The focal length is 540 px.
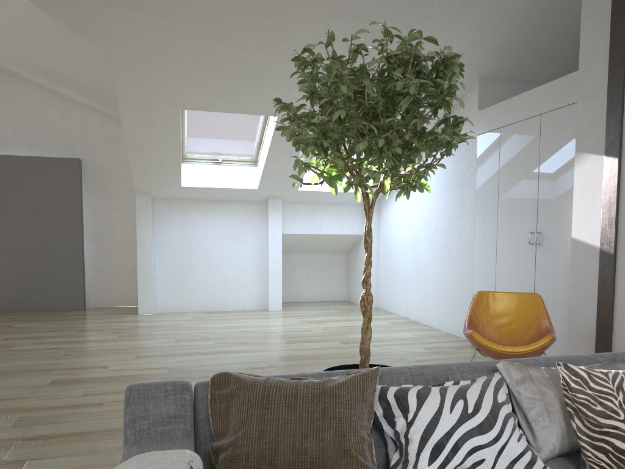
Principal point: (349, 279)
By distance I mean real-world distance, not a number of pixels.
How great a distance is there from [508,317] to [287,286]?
18.0 ft

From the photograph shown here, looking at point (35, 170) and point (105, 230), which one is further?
point (105, 230)

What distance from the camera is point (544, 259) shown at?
4789 millimetres

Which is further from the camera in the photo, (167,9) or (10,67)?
(10,67)

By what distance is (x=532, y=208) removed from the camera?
494 centimetres

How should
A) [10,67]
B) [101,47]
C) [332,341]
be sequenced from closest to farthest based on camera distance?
1. [101,47]
2. [332,341]
3. [10,67]

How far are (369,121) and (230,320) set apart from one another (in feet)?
18.0

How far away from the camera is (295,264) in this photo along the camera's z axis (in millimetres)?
9316

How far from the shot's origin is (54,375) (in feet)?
14.5

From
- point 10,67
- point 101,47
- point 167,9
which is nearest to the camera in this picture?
point 167,9

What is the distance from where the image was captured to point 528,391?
1.92m

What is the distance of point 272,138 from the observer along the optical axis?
655cm

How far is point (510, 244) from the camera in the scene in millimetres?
5275

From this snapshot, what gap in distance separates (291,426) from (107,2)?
4221 mm

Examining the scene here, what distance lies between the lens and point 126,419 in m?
1.63

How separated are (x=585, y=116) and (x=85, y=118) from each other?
7188 millimetres

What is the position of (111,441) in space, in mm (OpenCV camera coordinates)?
(-1332, 905, 3033)

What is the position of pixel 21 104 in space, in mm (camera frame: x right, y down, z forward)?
(-4808, -2553, 7918)

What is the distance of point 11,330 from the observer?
20.9 ft

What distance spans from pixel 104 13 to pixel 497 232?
4039 millimetres

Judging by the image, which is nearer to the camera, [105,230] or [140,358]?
[140,358]

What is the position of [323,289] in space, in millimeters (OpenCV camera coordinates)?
(-460, 181, 9503)

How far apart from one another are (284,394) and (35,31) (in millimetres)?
5140
